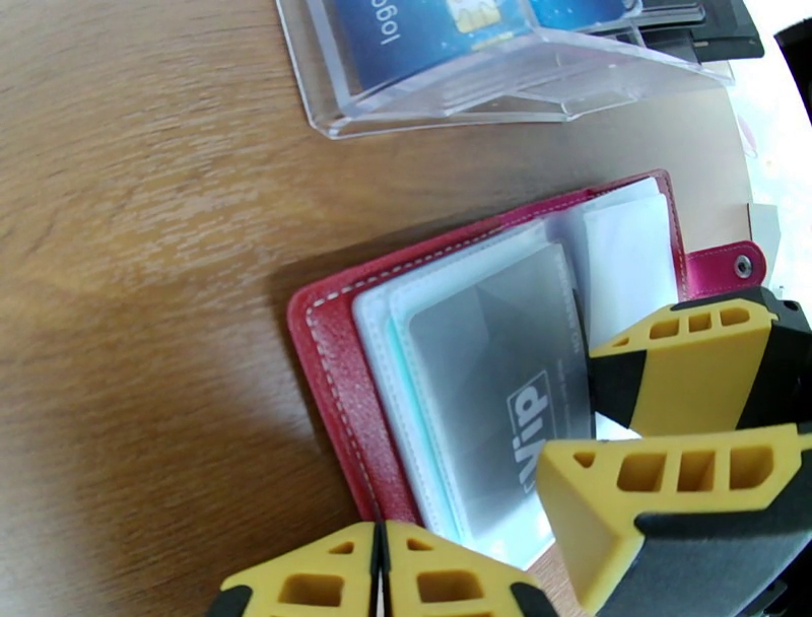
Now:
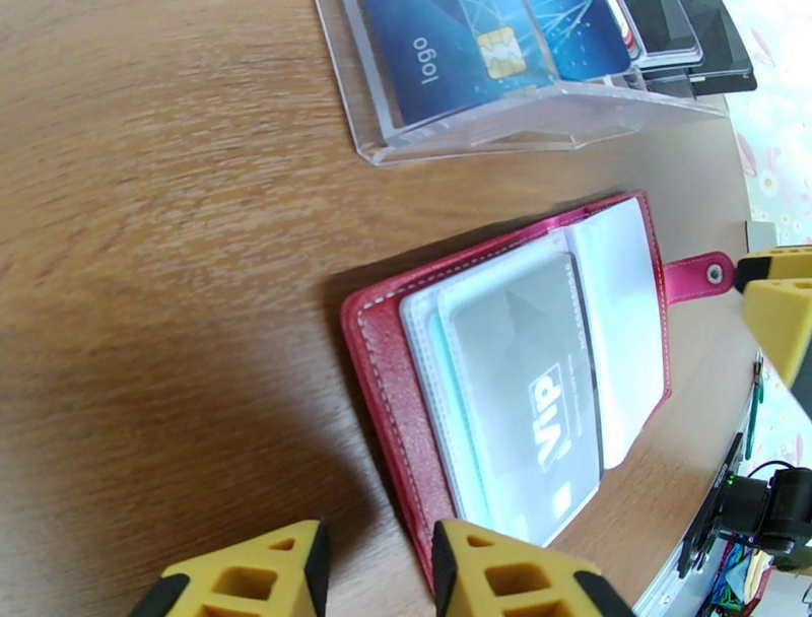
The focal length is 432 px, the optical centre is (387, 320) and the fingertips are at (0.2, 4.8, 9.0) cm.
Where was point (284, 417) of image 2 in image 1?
[232, 428]
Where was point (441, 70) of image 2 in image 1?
[402, 28]
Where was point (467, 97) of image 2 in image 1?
[432, 55]
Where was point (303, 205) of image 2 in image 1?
[248, 188]
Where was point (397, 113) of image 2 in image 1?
[355, 79]
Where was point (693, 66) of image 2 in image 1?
[695, 27]
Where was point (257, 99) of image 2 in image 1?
[196, 75]
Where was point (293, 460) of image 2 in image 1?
[246, 475]
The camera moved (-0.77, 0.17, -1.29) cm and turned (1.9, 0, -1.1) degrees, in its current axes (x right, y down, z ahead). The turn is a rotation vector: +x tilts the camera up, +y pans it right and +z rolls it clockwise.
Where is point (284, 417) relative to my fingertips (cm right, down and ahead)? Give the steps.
In image 1: (232, 428)
Lens distortion: too large to triangulate
Depth by eye ≈ 8.7 cm
Right of the camera = (x - centre x) × depth / focal length = (284 - 387) × 8.7 / 432 = -2.1 cm
Down from the camera = (y - centre y) × depth / focal length = (417 - 320) × 8.7 / 432 = 2.0 cm
From the fingertips = (right, down, depth) - fingertips = (-2.1, 2.0, 8.7) - (0.2, 4.8, 9.0) = (-2.3, -2.8, -0.3) cm
Would closing now pinch that exact spot? no
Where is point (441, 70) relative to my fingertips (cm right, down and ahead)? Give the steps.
In image 1: (402, 28)
Lens distortion: too large to triangulate
Depth by eye ≈ 8.0 cm
Right of the camera ≈ 1.2 cm
Down from the camera ≈ -5.4 cm
From the fingertips = (right, down, depth) - fingertips = (1.2, -5.4, 8.0) - (0.2, 4.8, 9.0) = (1.0, -10.2, -1.0) cm
Would closing now pinch that exact spot? no
